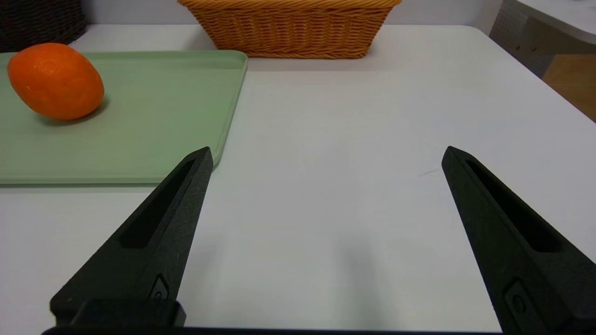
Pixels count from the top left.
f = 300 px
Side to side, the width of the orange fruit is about 72 millimetres.
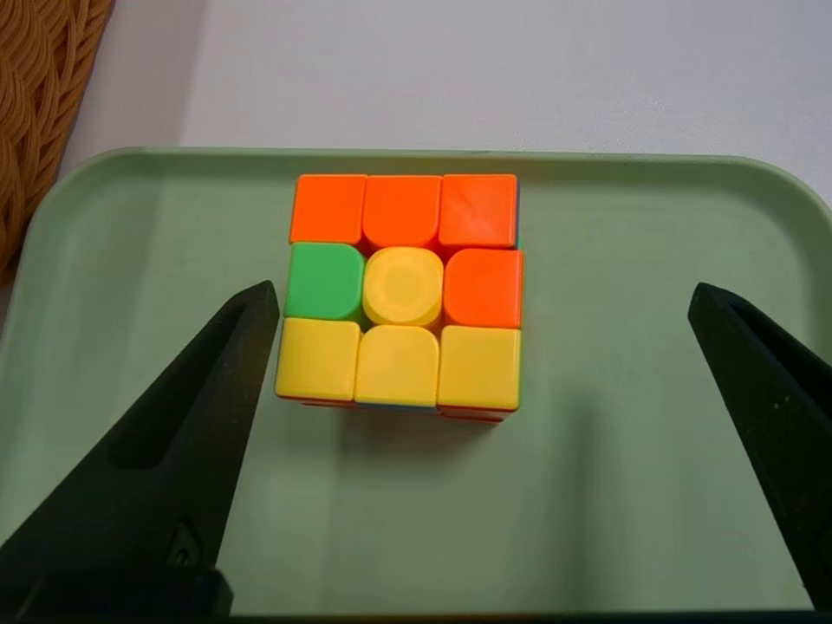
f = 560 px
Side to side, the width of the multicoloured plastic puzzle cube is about 54 millimetres.
